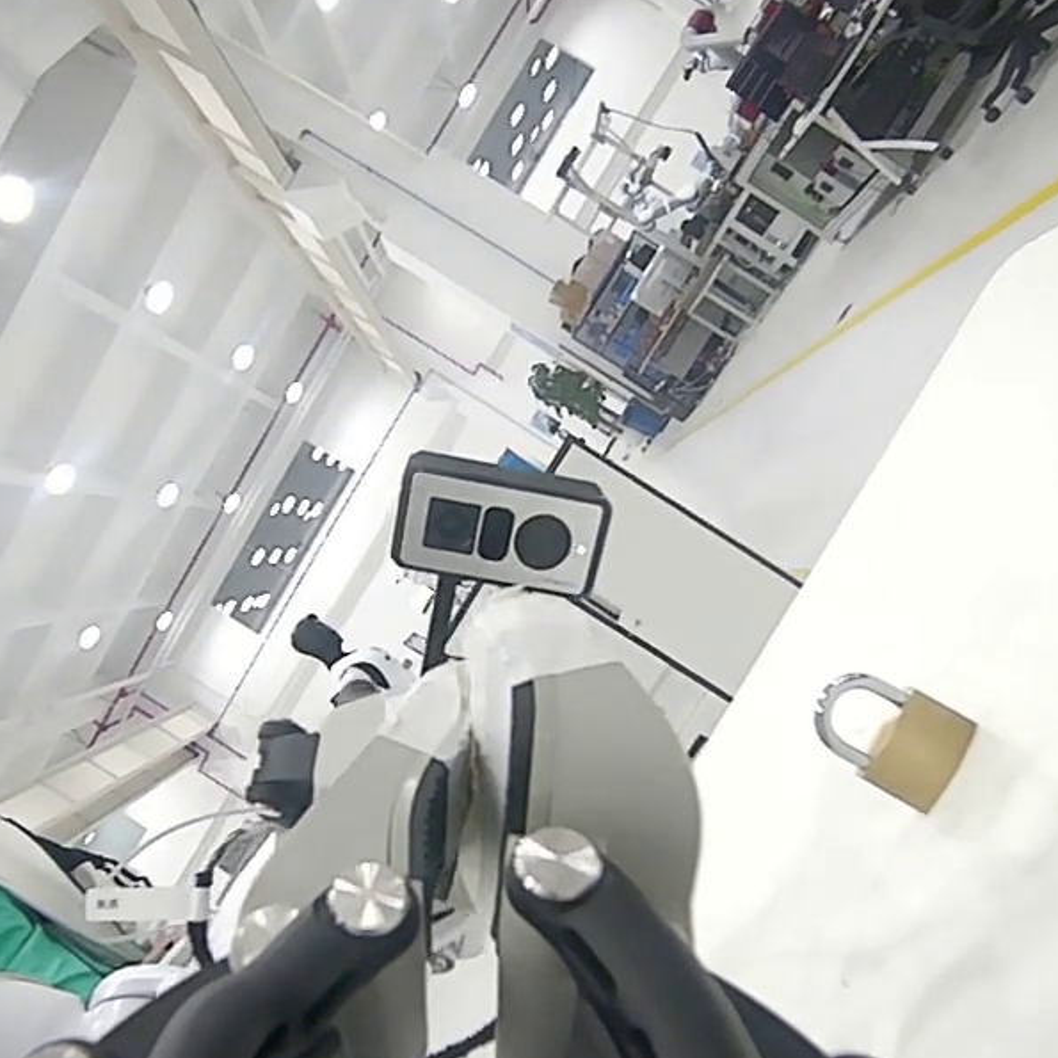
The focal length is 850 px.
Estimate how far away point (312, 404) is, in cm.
646.7
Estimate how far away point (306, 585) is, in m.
6.520
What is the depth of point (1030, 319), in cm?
51.8
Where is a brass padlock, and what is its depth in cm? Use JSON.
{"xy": [916, 738], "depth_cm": 35.0}
